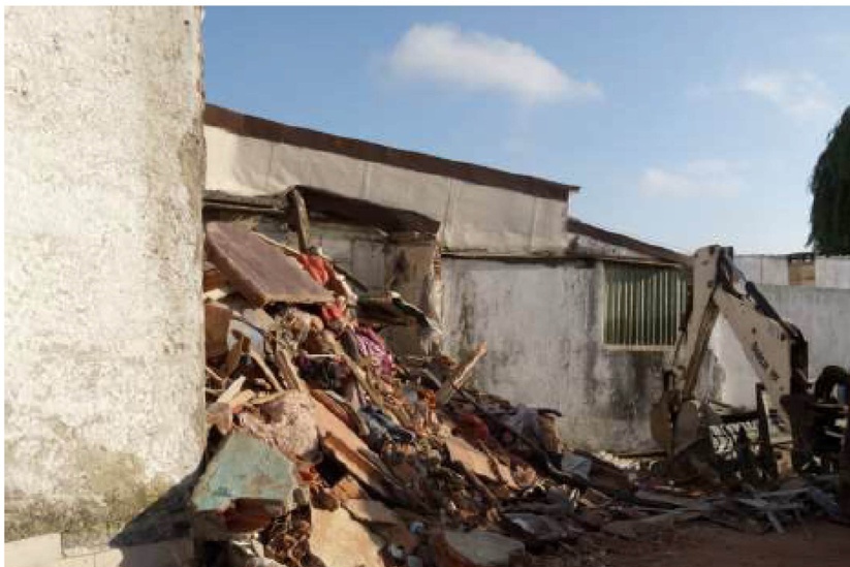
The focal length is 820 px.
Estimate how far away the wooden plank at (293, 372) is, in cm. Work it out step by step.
Edge pixels: (277, 344), (303, 392)
Actual size ~ 45.6 cm
Size in the image = sqrt((303 - 277)**2 + (392 - 344)**2) = 55 px
Distance = focal length * actual size / size in the image = 820 * 45.6 / 55 = 679.9 cm
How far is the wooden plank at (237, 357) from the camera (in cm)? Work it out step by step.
Edge pixels: (242, 333), (227, 377)
Actual size ~ 36.8 cm
Size in the image = sqrt((242 - 227)**2 + (377 - 333)**2) = 46 px
Distance = focal length * actual size / size in the image = 820 * 36.8 / 46 = 656.0 cm
